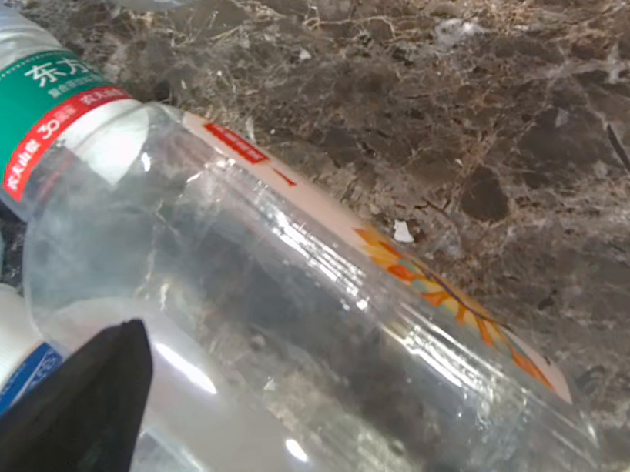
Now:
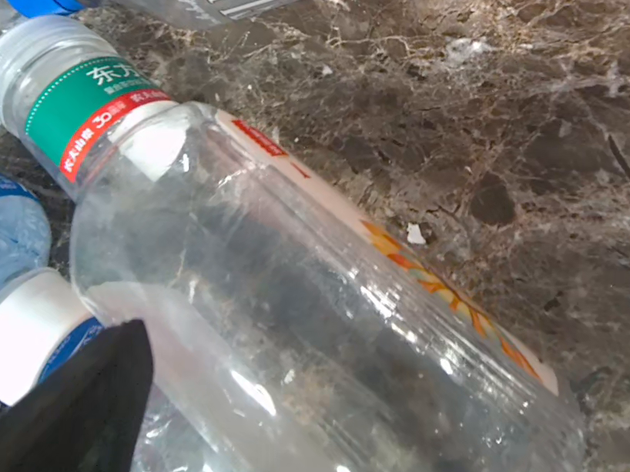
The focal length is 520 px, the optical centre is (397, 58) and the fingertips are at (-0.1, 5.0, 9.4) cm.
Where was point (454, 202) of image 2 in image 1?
[443, 198]
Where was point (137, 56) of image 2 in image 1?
[91, 38]
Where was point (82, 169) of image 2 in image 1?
[30, 183]
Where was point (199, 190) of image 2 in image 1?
[166, 188]
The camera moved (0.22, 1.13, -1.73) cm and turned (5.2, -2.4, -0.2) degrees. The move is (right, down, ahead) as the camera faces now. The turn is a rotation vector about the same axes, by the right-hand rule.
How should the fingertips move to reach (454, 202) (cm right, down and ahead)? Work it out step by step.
Same point in image 1: (443, 198)
Lens distortion: small
Corrected for the turn = (443, 198) rotated by (-5.2, 2.4, 0.2) degrees = (466, 251)
Parallax in y = 251 - 202 = 49 px
Pixels from centre = 251 - 58 = 193 px
Depth = (focal length * move down - pixels from centre * move ahead) / parallax = (520 * 1.13 - 193 * (-1.73)) / 49 = (587.6 - (-333.89)) / 49 = 921.49 / 49 = 18.8 cm
Right of the camera: about 2.0 cm
Down from the camera: about 4.9 cm
Offset = (right, down, depth) - fingertips = (2.0, 4.9, 18.8) - (-0.1, 5.0, 9.4) = (2.1, -0.1, 9.4) cm
Between the fingers? no
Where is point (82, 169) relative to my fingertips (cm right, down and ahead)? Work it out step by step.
Same point in image 1: (30, 183)
Lens distortion: small
Corrected for the turn = (30, 183) rotated by (-5.2, 2.4, 0.2) degrees = (52, 229)
Parallax in y = 229 - 169 = 60 px
Pixels from centre = 229 - 58 = 171 px
Depth = (focal length * move down - pixels from centre * move ahead) / parallax = (520 * 1.13 - 171 * (-1.73)) / 60 = (587.6 - (-295.83)) / 60 = 883.43 / 60 = 14.7 cm
Right of the camera: about -8.9 cm
Down from the camera: about 2.9 cm
Offset = (right, down, depth) - fingertips = (-8.9, 2.9, 14.7) - (-0.1, 5.0, 9.4) = (-8.8, -2.1, 5.3) cm
Between the fingers? no
